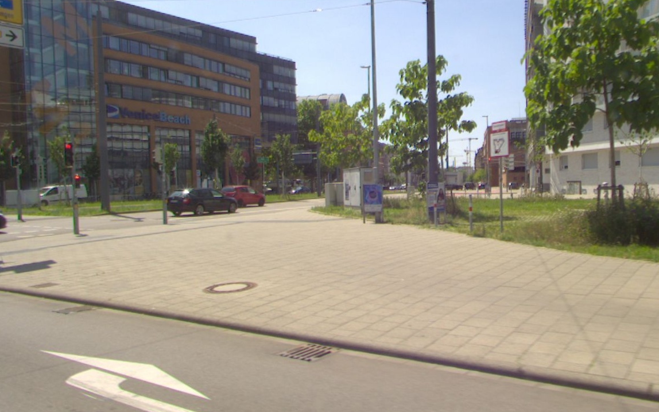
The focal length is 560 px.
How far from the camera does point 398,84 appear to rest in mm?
20749

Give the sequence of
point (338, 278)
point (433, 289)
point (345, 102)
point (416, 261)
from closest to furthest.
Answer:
point (433, 289), point (338, 278), point (416, 261), point (345, 102)

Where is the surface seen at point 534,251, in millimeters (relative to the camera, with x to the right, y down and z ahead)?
(3961, 841, 10488)

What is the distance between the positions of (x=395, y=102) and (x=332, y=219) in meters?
4.83

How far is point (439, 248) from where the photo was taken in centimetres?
1145

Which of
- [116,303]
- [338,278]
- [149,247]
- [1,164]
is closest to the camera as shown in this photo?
[116,303]

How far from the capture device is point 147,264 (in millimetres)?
11423

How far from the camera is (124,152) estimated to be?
8342 centimetres

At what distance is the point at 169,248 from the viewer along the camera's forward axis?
13891 millimetres

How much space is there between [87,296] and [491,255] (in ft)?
21.9

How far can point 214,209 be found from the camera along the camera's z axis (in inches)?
1284

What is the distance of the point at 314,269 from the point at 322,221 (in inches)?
443

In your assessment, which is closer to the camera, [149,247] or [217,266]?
[217,266]

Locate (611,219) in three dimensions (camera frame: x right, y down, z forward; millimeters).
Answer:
(5766, 274, 10901)

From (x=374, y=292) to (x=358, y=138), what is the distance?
71.4ft

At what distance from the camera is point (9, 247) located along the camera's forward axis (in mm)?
16440

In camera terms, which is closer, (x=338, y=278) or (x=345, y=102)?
(x=338, y=278)

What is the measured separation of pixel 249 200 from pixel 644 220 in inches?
1273

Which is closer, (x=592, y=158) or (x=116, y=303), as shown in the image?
(x=116, y=303)

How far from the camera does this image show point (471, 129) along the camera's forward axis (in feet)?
67.5

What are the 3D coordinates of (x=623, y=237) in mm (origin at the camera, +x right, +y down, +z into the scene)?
(5959, 612, 10772)

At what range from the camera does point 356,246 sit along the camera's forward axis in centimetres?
1239

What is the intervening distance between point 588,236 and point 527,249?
150 cm
